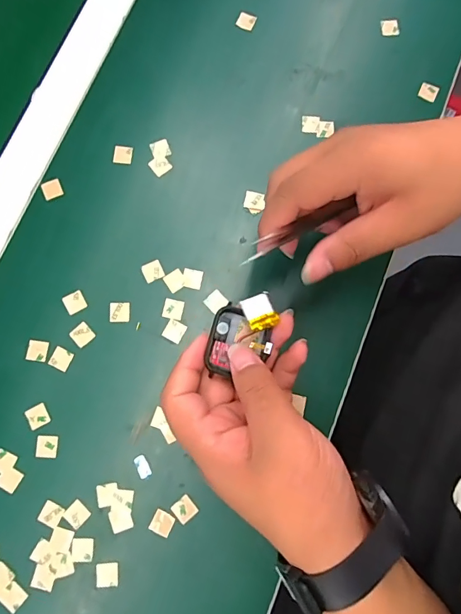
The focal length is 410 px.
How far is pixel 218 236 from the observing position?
33.6 cm

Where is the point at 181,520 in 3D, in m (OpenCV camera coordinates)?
(-0.037, 0.156, 0.305)

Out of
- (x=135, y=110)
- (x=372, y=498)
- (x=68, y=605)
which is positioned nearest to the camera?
(x=372, y=498)

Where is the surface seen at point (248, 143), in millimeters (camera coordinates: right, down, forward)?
(14, -142, 347)

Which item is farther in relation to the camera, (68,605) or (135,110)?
(135,110)

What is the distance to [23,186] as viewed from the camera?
1.117 feet

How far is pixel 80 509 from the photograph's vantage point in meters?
0.30

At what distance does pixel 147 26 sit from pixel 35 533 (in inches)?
17.02

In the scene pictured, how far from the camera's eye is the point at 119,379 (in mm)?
320

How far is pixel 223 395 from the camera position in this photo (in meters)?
0.26

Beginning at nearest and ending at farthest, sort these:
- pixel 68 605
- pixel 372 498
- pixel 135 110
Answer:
pixel 372 498 → pixel 68 605 → pixel 135 110

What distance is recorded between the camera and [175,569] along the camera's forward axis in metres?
0.30

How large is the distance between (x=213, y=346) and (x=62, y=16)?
6.119ft

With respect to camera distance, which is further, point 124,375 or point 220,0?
point 220,0

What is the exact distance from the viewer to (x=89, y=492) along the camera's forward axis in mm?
306

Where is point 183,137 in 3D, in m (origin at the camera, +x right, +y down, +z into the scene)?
(-0.042, -0.149, 0.347)

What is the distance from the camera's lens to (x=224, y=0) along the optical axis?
0.37m

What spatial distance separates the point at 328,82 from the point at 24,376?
14.10 inches

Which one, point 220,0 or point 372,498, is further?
point 220,0

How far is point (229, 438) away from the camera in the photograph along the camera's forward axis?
228mm

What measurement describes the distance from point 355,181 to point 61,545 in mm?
320

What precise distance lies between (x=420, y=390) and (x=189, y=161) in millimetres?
254

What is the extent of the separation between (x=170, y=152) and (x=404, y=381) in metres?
0.26
